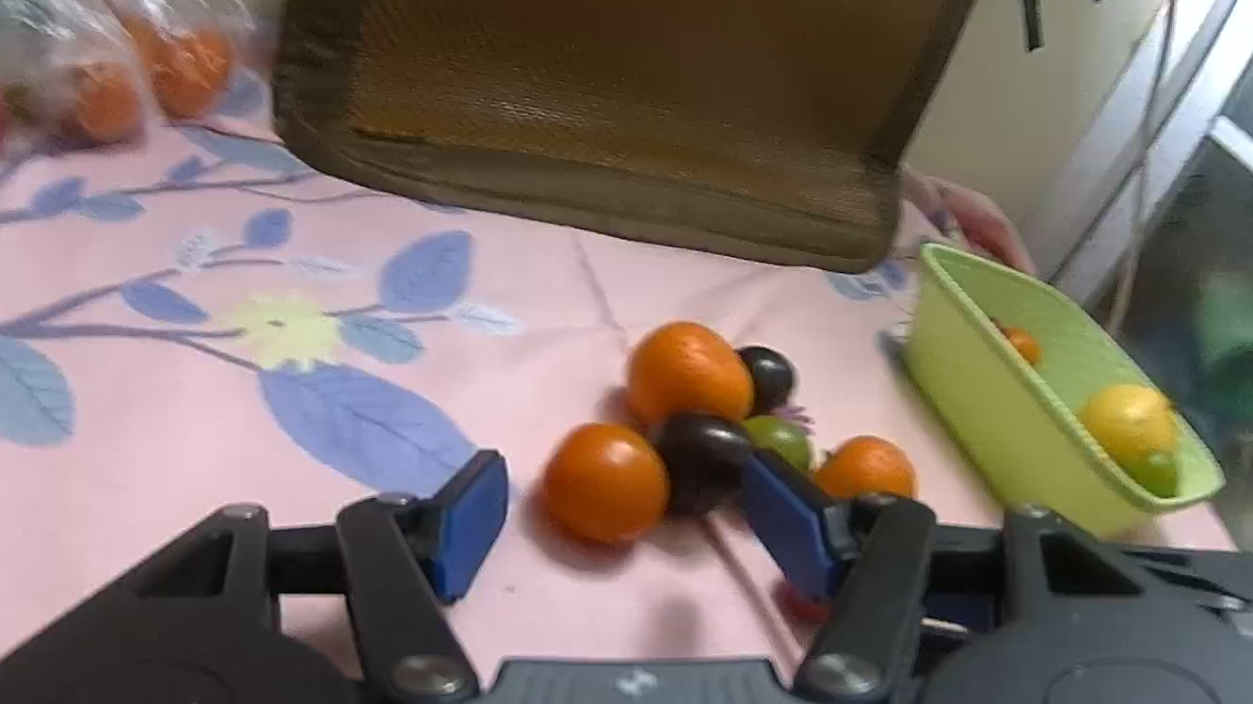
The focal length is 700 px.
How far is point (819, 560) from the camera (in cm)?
10.5
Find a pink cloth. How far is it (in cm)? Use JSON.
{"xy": [92, 336], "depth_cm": 13.9}
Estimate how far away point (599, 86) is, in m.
0.344
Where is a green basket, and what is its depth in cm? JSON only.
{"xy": [1007, 412], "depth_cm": 25.5}
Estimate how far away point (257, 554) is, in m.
0.078
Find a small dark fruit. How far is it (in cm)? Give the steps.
Pixel: (704, 451)
Endpoints: (695, 412), (717, 504)
Apparent size = sqrt((717 - 695)**2 + (504 - 412)**2) = 95 px
True size ~ 2.4 cm
Depth = focal length * true size / apparent size = 700 * 2.4 / 95 = 17.7 cm
